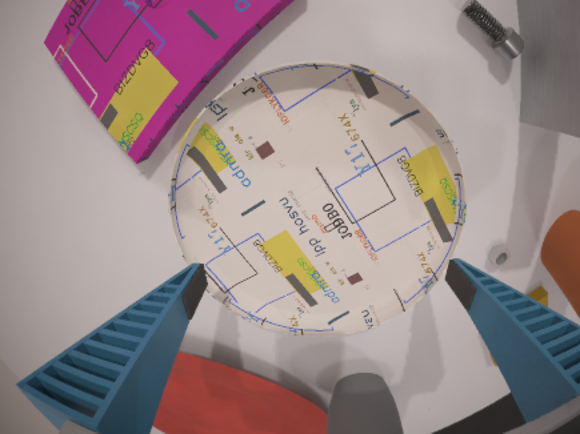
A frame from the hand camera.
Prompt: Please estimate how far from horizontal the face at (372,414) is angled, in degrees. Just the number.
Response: 87

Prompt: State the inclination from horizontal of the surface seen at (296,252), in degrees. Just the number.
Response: 0

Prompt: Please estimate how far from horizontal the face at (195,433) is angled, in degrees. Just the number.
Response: 12

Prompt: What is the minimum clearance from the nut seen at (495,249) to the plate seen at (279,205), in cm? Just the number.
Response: 3.4

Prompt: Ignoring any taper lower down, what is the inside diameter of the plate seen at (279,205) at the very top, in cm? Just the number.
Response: 14.7

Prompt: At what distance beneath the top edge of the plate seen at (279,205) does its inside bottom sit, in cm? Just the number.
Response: 1.0

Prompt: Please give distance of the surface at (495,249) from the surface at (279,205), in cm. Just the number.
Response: 12.9

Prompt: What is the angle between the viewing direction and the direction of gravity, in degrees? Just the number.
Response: 25

